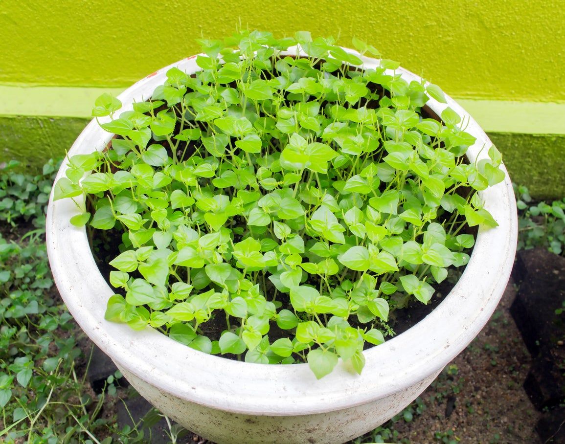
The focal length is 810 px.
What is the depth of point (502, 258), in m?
0.698
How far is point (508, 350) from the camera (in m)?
1.015
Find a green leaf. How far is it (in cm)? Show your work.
Pixel: (438, 255)
Endpoints: (422, 254), (453, 257)
Size in pixels = √((453 − 422)² + (257 − 254)²) = 31 px
Actual size ≈ 2.7 cm
Distance from the camera = focal length × actual size ÷ size in pixels = 810 × 2.7 ÷ 31 = 70.5 cm
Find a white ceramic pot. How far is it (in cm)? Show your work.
Pixel: (294, 385)
Endpoints: (77, 321), (477, 331)
Size in pixels = √((477 − 77)² + (331 − 321)²) = 400 px
Actual size ≈ 32.4 cm
Distance from the camera = focal length × actual size ÷ size in pixels = 810 × 32.4 ÷ 400 = 65.6 cm
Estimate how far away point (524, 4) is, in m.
1.002
